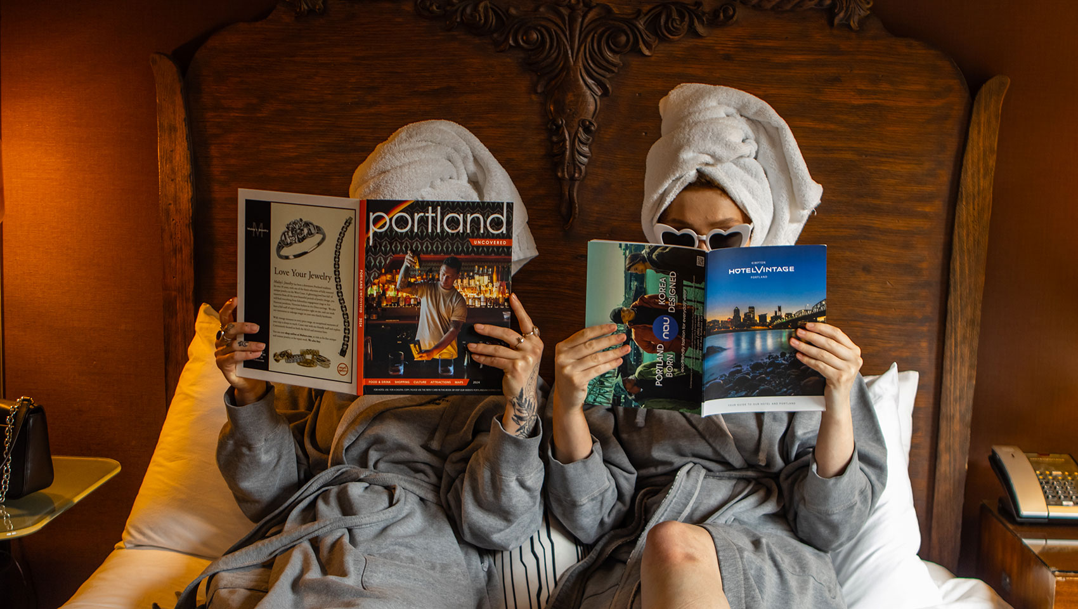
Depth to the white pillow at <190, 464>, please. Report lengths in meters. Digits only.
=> 1.41
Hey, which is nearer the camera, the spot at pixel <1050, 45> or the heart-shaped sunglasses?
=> heart-shaped sunglasses
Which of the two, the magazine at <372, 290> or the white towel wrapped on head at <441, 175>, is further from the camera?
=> white towel wrapped on head
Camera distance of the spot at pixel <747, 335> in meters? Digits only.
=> 1.13
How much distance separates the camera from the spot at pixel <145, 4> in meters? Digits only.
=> 1.67
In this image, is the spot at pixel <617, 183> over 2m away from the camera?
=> no
